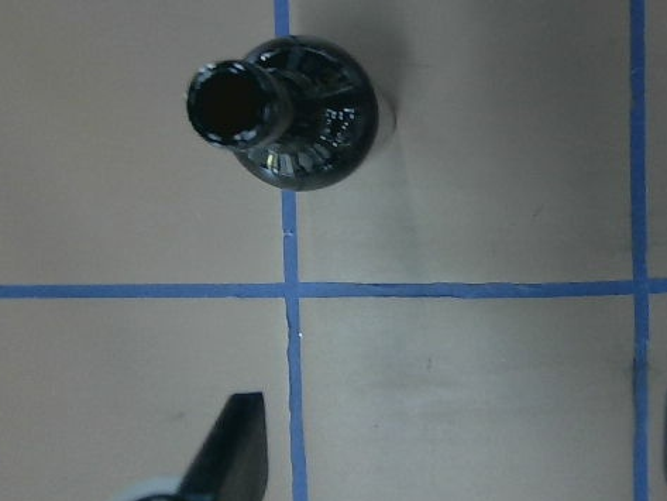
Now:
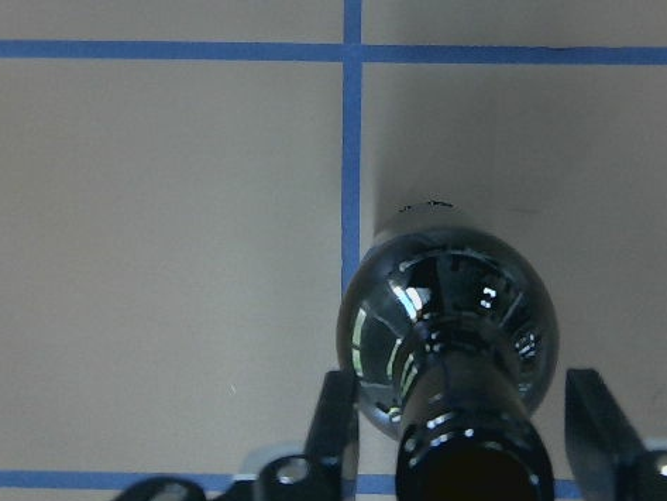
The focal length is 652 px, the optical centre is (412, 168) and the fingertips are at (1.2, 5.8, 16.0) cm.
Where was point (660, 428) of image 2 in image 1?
[539, 241]
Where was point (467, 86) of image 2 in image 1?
out of view
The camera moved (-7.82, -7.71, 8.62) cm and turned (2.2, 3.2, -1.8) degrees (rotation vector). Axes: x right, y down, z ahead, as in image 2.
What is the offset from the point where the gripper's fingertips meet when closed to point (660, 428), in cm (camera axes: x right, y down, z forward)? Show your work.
Match in image 1: (539, 241)
Lens distortion: small
With the camera's turn undone = (539, 241) rotated by (-2.2, -3.2, 1.8) degrees = (499, 269)
Shift in x = 499 - 660 = -161 px
Pixels from centre = 499 - 412 = 87 px
Depth = (focal length * move right - pixels from centre * move ahead) / shift = (652 * (-7.82) - 87 * 8.62) / (-161) = (-5098.64 - 749.94) / (-161) = -5848.58 / (-161) = 36.3 cm
Right of the camera = (x - centre x) * depth / focal length = (660 - 412) * 36.3 / 652 = 13.8 cm
Down from the camera = (y - centre y) * depth / focal length = (428 - 168) * 36.3 / 652 = 14.5 cm
From the fingertips = (right, down, depth) - fingertips = (13.8, 14.5, 36.3) - (1.2, 5.8, 16.0) = (12.6, 8.7, 20.3) cm
If I closed now, would that point be between the fingertips? no
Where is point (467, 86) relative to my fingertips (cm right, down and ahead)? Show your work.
Match in image 1: out of view, so can't triangulate
Estimated depth ~ 36.0 cm
Right of the camera = (x - centre x) * depth / focal length = (467 - 412) * 36.0 / 652 = 3.0 cm
Down from the camera = (y - centre y) * depth / focal length = (86 - 168) * 36.0 / 652 = -4.5 cm
From the fingertips = (right, down, depth) - fingertips = (3.0, -4.5, 36.0) - (1.2, 5.8, 16.0) = (1.8, -10.3, 20.0) cm
If I closed now, would that point be between the fingertips? no
